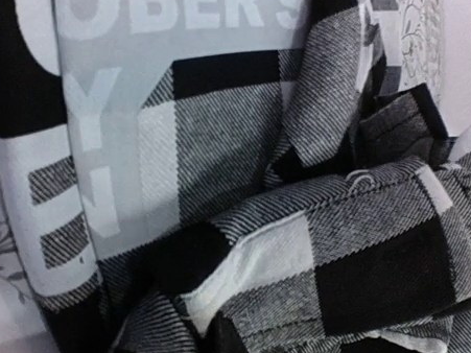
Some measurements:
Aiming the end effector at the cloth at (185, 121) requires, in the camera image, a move up.
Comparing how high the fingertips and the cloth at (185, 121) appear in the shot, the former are lower.
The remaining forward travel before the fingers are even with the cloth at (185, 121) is 1.6 cm.
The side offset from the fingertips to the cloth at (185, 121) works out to 0.3 cm to the left.
